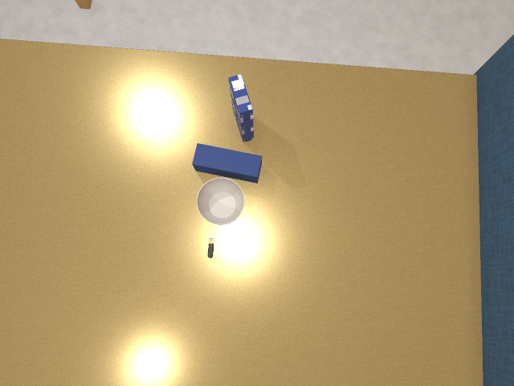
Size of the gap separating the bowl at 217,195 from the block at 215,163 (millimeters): 17 mm
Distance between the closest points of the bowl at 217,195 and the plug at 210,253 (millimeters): 42 mm
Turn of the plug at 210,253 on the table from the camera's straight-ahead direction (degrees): 6°
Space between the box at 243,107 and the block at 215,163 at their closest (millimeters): 48 mm
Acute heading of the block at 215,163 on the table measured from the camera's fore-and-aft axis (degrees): 77°
